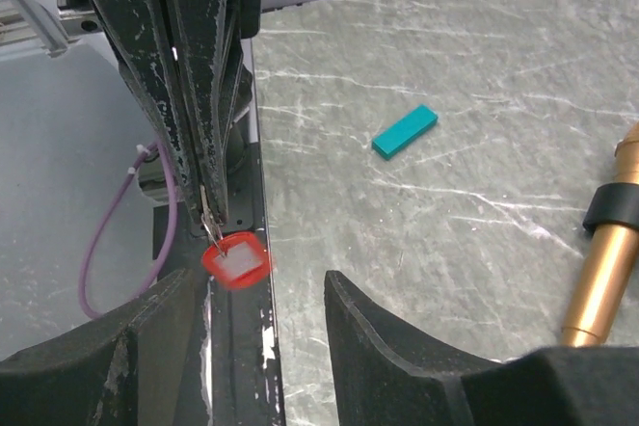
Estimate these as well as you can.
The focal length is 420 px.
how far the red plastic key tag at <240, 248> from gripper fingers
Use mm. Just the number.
14
